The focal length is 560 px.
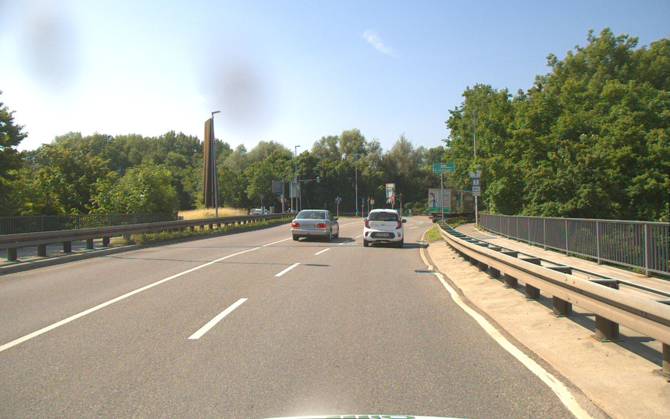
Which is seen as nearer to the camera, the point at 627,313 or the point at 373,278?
the point at 627,313

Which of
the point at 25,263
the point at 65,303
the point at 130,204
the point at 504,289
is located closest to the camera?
the point at 65,303

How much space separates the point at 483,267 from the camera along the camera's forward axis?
41.3 feet

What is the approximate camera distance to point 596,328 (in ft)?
21.1

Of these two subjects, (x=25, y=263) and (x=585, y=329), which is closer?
(x=585, y=329)

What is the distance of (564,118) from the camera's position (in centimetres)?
3617

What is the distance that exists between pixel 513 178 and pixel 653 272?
26.0 m

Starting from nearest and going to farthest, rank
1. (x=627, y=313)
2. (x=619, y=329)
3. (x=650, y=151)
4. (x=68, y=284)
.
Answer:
(x=627, y=313) < (x=619, y=329) < (x=68, y=284) < (x=650, y=151)

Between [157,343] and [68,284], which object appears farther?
[68,284]

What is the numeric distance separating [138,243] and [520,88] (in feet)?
129

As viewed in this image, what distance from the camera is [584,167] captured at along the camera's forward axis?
1227 inches

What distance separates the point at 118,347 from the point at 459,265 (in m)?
9.59

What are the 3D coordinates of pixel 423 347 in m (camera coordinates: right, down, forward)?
(0.92, 1.50, 6.28)

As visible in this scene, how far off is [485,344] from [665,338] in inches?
88.6

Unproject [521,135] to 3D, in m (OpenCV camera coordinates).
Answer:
(11.32, -4.22, 35.28)

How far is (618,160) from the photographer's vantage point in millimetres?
31455

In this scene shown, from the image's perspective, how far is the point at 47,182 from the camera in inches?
1188

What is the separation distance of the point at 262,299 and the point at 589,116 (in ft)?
107

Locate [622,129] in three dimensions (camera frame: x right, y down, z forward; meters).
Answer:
(16.33, -4.23, 32.64)

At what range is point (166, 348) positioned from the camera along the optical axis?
6054mm

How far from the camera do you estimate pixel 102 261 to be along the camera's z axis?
49.9ft

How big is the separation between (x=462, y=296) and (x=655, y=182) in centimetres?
2455

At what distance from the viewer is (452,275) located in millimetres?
12405
